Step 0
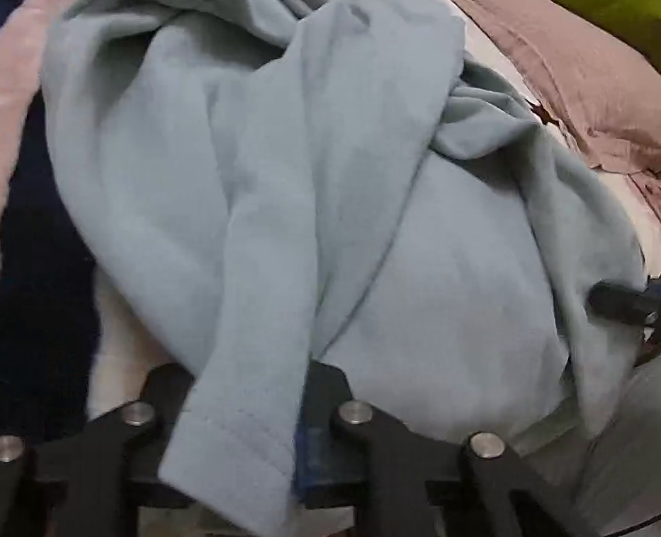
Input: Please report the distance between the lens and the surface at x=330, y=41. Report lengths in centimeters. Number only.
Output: 19.0
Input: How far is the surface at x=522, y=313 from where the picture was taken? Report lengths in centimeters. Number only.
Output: 16.4
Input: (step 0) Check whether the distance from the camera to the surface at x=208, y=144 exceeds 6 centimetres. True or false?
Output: true
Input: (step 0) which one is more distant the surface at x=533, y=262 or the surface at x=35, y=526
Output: surface at x=533, y=262
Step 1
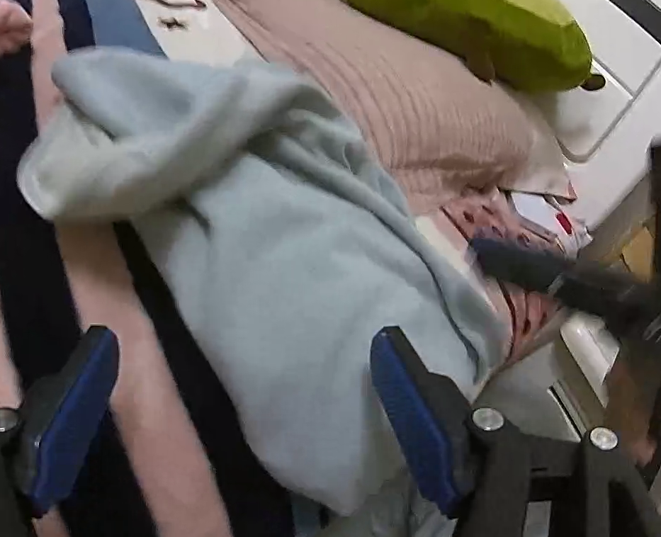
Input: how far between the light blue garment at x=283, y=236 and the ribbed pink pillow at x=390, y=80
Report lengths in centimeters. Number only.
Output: 27.7
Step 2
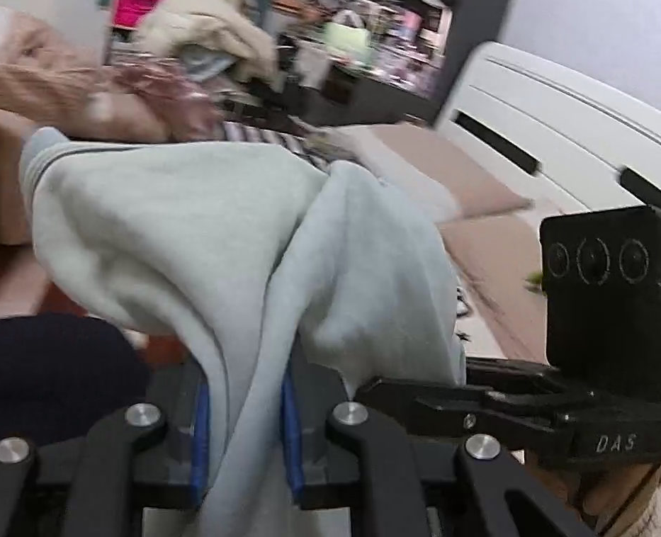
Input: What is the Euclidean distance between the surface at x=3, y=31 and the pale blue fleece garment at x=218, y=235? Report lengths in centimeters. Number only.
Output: 100.0
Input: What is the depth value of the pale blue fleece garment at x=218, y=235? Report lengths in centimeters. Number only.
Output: 11.4
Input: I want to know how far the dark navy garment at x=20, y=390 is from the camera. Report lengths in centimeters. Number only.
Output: 24.0
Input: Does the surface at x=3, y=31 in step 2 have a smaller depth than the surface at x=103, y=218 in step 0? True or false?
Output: false
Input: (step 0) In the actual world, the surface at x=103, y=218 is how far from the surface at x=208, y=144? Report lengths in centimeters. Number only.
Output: 3.8
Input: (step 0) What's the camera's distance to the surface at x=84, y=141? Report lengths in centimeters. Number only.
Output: 11.1
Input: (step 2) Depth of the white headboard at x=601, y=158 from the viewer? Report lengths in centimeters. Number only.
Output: 107.8
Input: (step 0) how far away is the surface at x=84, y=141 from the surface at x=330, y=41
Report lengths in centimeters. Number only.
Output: 13.1
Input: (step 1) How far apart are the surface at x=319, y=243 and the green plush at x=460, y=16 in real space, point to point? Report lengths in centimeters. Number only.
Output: 42.9
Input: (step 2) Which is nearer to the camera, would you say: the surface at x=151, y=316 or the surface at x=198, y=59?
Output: surface at x=151, y=316
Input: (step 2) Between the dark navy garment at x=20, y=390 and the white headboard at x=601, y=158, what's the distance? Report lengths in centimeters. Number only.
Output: 138.7
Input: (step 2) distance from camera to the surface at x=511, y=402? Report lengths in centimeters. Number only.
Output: 14.4
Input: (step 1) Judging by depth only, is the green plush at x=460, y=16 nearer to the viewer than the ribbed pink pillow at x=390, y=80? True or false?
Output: false
